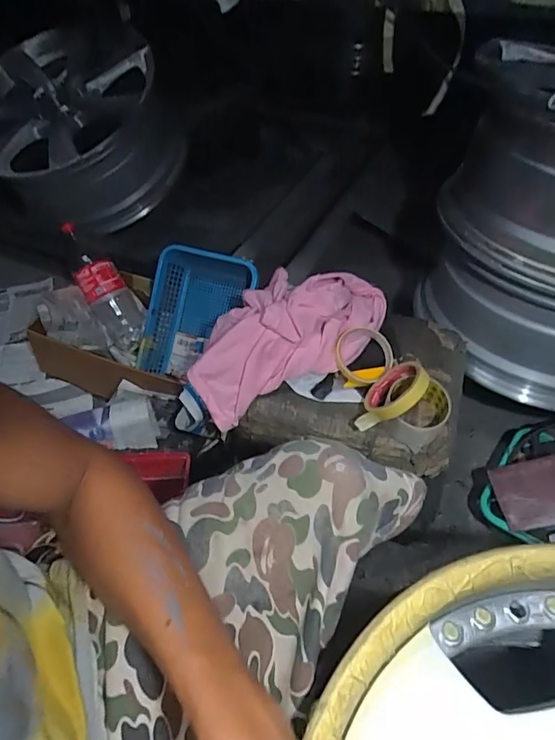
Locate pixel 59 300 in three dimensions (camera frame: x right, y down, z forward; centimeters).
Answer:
(-47.3, -15.1, 102.5)

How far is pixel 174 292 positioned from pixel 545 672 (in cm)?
83.4

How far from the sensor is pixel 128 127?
1.06m

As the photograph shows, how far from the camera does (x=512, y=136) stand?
70.9cm

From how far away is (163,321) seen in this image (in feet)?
3.27

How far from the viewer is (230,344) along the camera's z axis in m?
0.68

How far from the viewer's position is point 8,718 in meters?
0.28

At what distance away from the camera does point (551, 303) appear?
2.279 feet

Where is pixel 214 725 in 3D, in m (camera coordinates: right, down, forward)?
(-0.036, 0.205, 0.273)

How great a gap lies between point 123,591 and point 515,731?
293 mm

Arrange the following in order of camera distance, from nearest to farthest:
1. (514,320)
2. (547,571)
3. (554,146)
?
(547,571) → (554,146) → (514,320)

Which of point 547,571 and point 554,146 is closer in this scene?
point 547,571

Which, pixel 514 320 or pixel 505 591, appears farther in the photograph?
pixel 514 320

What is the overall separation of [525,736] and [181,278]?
33.65 inches

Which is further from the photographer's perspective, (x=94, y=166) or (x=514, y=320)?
(x=94, y=166)

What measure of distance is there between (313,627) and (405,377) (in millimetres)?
369

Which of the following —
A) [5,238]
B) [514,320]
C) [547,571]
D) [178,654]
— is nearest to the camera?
[178,654]

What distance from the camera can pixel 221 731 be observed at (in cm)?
27.1

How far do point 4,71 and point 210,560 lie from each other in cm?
125.0

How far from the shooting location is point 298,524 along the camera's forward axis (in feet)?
1.26

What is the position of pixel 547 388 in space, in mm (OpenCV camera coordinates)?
(451, 31, 790)

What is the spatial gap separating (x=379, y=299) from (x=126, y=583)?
0.60 metres

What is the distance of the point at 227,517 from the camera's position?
1.286ft
